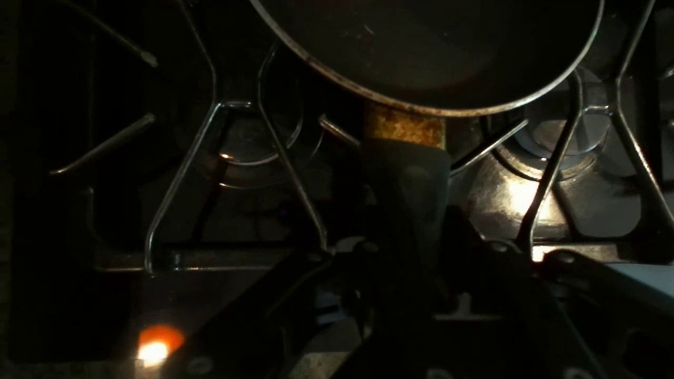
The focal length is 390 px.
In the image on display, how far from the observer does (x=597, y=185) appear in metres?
0.302

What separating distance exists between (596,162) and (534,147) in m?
0.058

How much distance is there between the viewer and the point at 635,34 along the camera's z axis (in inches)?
10.01

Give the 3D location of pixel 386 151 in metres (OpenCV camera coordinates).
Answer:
(0.019, -0.016, 0.160)

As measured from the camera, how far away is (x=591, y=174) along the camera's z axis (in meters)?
0.302

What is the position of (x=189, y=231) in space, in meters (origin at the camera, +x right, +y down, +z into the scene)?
(-0.110, 0.030, 0.282)

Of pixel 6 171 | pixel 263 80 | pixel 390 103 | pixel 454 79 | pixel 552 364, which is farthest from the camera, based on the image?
pixel 6 171

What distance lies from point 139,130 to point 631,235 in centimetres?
35.3

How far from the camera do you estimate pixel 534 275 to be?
106 millimetres

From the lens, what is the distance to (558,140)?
0.251 meters

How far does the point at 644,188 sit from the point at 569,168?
0.173 feet

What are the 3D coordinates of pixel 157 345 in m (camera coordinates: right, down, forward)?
(-0.132, 0.112, 0.279)

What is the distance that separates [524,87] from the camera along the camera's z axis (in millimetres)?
166

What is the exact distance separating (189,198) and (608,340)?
0.257 metres

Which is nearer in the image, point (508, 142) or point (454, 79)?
point (454, 79)

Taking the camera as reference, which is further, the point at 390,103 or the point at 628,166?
the point at 628,166

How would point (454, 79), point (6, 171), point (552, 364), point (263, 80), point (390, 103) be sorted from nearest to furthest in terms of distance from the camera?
point (552, 364), point (390, 103), point (454, 79), point (263, 80), point (6, 171)

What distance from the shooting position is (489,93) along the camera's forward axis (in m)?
0.169

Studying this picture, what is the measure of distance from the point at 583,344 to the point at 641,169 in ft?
0.761

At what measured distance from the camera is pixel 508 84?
6.70 inches

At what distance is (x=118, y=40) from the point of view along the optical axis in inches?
9.22

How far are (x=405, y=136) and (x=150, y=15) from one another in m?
0.238

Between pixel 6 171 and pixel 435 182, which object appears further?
pixel 6 171
